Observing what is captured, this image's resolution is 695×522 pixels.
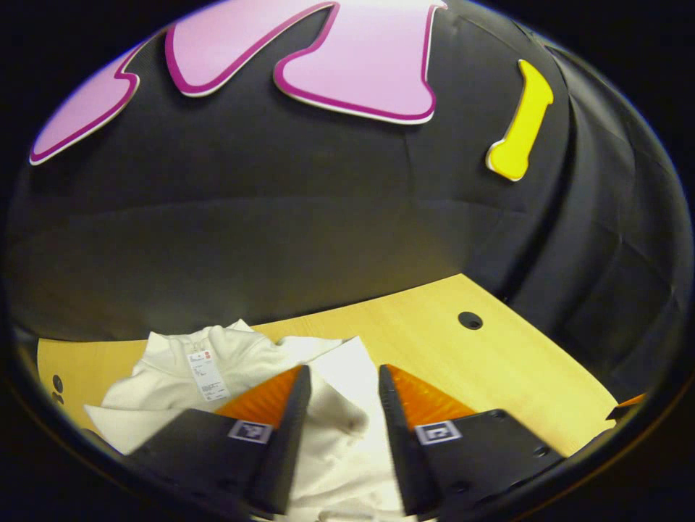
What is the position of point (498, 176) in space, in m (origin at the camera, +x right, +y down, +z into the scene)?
(0.239, -0.154, 0.289)

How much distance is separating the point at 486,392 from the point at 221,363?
1.162 feet

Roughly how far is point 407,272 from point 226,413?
336 mm

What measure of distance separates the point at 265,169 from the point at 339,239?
0.119 metres

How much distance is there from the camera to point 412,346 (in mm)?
314

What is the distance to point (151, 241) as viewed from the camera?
0.147 m

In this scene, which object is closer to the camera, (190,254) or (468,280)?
(190,254)

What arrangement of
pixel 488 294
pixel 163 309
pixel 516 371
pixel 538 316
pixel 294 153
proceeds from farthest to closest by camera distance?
pixel 538 316 → pixel 488 294 → pixel 516 371 → pixel 163 309 → pixel 294 153

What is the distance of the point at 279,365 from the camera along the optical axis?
0.256 meters

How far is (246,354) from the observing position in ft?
0.852

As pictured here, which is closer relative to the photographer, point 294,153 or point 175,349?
point 294,153

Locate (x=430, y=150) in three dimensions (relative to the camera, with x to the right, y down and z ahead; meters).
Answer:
(0.086, -0.131, 0.205)

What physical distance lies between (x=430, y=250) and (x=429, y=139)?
0.198m

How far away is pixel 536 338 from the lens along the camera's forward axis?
0.994 ft

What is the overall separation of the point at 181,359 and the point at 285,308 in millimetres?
177

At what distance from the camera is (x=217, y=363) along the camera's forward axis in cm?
23.8

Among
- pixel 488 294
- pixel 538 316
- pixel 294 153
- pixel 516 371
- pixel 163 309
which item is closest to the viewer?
pixel 294 153

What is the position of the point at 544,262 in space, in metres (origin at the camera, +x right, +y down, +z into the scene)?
(0.581, -0.001, 0.500)

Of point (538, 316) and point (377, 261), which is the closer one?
point (377, 261)

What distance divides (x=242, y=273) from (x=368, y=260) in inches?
6.20

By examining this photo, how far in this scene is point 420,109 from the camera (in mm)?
161

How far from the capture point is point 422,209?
266 mm

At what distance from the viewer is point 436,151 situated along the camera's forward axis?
209 mm
